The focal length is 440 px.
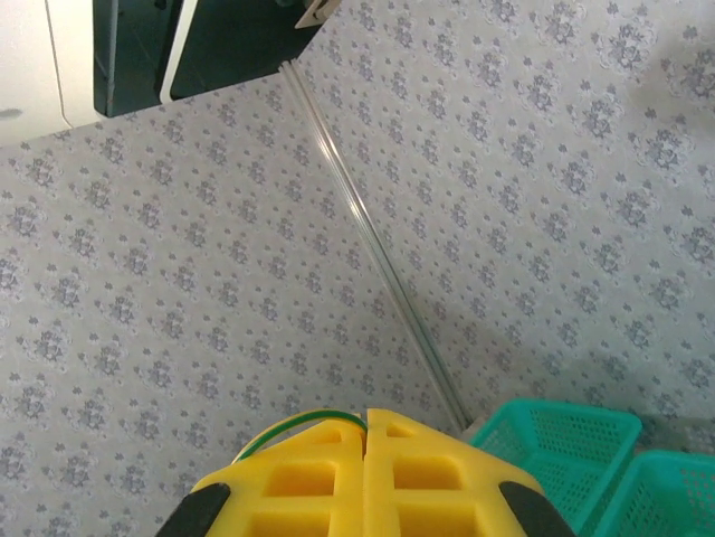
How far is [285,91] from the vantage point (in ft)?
3.147

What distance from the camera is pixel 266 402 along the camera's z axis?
856mm

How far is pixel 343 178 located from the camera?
0.996m

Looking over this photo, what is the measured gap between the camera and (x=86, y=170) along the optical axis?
0.740 meters

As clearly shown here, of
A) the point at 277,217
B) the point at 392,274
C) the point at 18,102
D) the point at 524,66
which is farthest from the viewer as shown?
the point at 18,102

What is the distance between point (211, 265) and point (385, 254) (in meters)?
0.397

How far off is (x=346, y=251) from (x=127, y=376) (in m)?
0.501

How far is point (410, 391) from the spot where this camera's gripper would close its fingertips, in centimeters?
98.7

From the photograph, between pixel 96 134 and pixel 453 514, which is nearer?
pixel 453 514

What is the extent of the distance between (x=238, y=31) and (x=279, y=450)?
4066 mm

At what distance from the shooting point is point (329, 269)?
38.07 inches

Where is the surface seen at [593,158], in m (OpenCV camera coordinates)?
(0.321, -0.151, 0.592)

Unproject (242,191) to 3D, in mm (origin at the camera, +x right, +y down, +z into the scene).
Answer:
(-236, -157, 885)

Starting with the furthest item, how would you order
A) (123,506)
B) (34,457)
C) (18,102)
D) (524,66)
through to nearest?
1. (18,102)
2. (123,506)
3. (34,457)
4. (524,66)

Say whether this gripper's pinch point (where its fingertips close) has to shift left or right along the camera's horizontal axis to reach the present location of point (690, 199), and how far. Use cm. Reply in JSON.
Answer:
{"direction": "right", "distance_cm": 40.5}

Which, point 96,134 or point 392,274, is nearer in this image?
point 96,134

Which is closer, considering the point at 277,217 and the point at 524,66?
the point at 524,66

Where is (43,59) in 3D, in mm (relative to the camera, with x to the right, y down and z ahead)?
(-1669, -1104, 2282)

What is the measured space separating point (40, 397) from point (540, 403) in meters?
0.847

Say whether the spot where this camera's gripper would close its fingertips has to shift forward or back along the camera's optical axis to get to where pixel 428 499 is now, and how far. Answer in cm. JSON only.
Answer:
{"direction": "back", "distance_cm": 3.4}

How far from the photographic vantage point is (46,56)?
227.8cm

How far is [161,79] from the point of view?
3123mm

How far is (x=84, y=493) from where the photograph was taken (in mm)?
683

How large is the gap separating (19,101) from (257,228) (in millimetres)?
2447

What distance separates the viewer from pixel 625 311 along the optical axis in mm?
658

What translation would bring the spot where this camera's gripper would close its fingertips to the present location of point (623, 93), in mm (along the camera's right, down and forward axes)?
(325, -251, 438)

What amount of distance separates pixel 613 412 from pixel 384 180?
0.597 m
